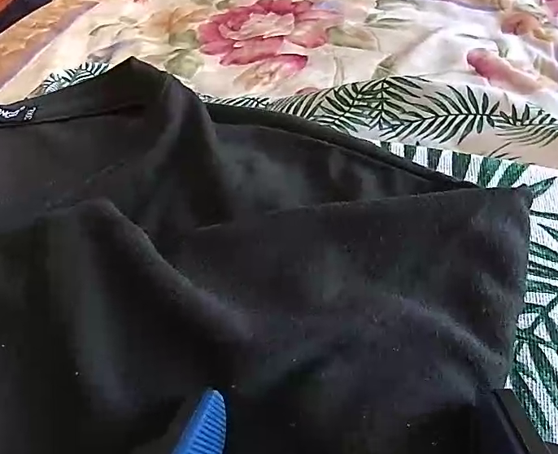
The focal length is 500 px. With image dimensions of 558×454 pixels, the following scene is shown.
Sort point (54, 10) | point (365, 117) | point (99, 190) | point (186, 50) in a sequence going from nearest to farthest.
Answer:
point (99, 190)
point (365, 117)
point (186, 50)
point (54, 10)

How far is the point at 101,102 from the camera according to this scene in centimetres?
23.4

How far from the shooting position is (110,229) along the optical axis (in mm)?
160

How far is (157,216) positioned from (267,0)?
874 millimetres

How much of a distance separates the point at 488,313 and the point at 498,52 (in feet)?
2.440

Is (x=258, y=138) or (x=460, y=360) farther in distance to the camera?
(x=258, y=138)

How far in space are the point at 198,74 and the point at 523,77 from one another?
0.480 metres

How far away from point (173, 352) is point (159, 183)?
7.5cm

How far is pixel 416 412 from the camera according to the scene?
0.356 feet

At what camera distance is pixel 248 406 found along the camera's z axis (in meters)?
0.119

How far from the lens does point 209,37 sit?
2.755 feet

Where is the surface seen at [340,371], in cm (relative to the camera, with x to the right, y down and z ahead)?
(1.4, 3.4, 11.8)

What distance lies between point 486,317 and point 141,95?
0.177 meters

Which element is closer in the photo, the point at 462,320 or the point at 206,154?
the point at 462,320

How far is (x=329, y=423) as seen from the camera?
11.2 cm

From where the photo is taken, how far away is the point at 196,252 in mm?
157

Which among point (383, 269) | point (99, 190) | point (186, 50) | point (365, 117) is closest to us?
point (383, 269)

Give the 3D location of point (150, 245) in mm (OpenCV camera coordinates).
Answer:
(-41, 5, 157)

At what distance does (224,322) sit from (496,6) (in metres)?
0.940

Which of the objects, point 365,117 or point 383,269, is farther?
point 365,117

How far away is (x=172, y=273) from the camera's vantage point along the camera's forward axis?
147mm

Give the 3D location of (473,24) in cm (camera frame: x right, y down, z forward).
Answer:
(32.8, -36.3, 80.0)

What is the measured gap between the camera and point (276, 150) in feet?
0.631
